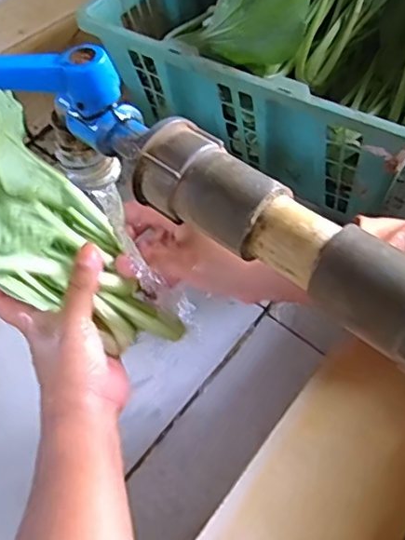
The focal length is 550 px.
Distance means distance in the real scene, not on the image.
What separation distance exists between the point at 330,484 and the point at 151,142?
0.793 feet

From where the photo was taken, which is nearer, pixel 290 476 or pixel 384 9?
pixel 290 476

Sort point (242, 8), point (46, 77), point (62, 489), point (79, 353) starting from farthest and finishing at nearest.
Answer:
point (242, 8) > point (79, 353) > point (62, 489) > point (46, 77)

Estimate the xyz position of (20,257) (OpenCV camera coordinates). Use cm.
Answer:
(-11.8, -1.2, 38.4)

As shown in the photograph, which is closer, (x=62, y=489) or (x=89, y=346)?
(x=62, y=489)

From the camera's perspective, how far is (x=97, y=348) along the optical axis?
0.401 meters

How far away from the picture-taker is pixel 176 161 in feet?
0.712

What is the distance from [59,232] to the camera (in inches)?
16.13

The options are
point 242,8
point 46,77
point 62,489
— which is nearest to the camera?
point 46,77

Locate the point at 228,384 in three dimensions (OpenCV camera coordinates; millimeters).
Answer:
(26, 98, 535)

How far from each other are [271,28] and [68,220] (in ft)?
0.878

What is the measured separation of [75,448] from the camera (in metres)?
0.362

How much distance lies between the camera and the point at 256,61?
1.716ft

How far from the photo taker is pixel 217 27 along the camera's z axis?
21.51 inches

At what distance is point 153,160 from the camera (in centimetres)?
22.0

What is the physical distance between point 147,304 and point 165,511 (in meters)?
0.189

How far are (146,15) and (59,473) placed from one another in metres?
0.504

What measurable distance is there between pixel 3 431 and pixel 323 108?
0.403 m

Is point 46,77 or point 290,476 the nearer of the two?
point 46,77

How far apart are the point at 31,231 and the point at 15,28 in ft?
1.343

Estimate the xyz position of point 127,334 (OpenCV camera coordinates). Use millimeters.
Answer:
(-53, 43, 430)

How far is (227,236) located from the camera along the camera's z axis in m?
0.213

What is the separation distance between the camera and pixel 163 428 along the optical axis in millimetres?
537
